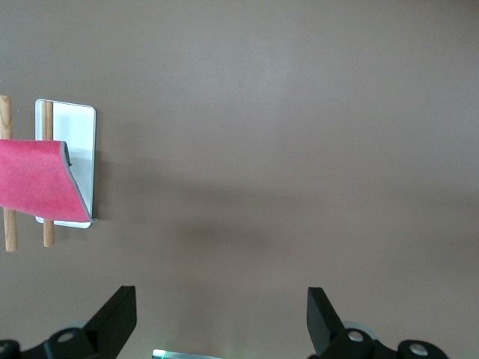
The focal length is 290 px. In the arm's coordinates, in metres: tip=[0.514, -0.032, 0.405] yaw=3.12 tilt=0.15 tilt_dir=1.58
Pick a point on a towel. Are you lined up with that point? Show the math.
Towel: pixel (34, 182)
Going straight down, the gripper lands at: (235, 165)
Error right in the image ≈ -0.302 m
Error up in the image ≈ 0.004 m
Image right, in the arm's axes = (cos(yaw), sin(yaw)) = (cos(3.12), sin(3.12)) = (-1.000, 0.022)
Image up, in the arm's axes = (-sin(yaw), cos(yaw)) = (-0.022, -1.000)
Move = error right × image right + error up × image up = -0.302 × (-1.000, 0.022) + 0.004 × (-0.022, -1.000) = (0.302, -0.011) m
New position = tip + move = (0.514, -0.032) + (0.302, -0.011) = (0.816, -0.043) m
Length of the move = √(0.302² + (-0.011)²) = 0.302 m
Lined up (within 0.02 m)? 0.302 ≥ 0.02, so no
